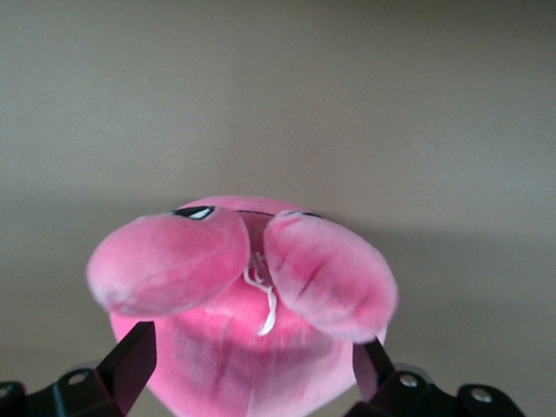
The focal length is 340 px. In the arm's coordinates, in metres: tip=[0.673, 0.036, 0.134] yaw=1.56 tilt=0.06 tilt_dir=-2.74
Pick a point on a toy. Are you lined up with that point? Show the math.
Toy: at (259, 293)
Where the gripper would land: (262, 311)
Offset right in the picture ≈ -0.001 m
Offset up in the picture ≈ 0.011 m
Picture right, in the arm's axes = (cos(yaw), sin(yaw)) = (cos(1.56), sin(1.56)) = (0.011, 1.000)
Picture up, in the arm's axes = (-sin(yaw), cos(yaw)) = (-1.000, 0.011)
Move = offset right · picture right + offset up · picture up = -0.001 · (0.011, 1.000) + 0.011 · (-1.000, 0.011) = (-0.011, -0.001) m
Goal = tip + move = (0.673, 0.036) + (-0.011, -0.001) = (0.662, 0.035) m
Distance to move = √((-0.011)² + (-0.001)²) = 0.011 m
Lined up (within 0.02 m)? 0.011 < 0.02, so yes
